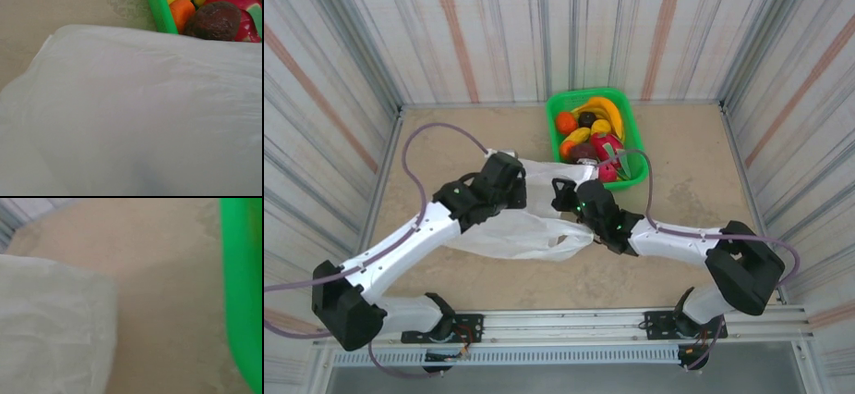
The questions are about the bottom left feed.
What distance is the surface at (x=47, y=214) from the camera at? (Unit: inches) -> I'd estimate 27.6 in.
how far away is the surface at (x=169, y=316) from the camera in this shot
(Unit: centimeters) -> 33.5 cm, roughly.
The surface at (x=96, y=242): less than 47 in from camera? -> yes
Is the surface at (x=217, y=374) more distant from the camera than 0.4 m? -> no
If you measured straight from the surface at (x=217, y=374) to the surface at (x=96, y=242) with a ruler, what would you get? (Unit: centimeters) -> The distance is about 29.1 cm.
